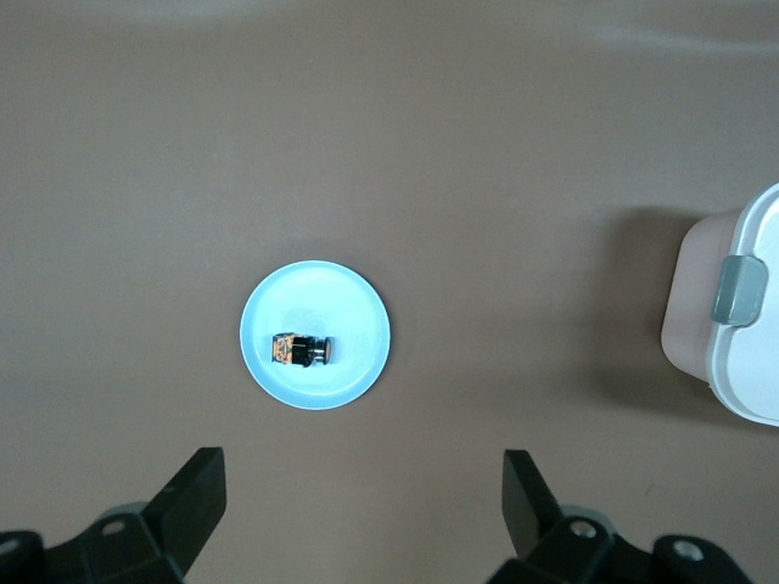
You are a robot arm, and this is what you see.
the switch seen at 303,351 separation from fingertips: 41 cm
the box seen at 743,316 separation from fingertips: 44 cm
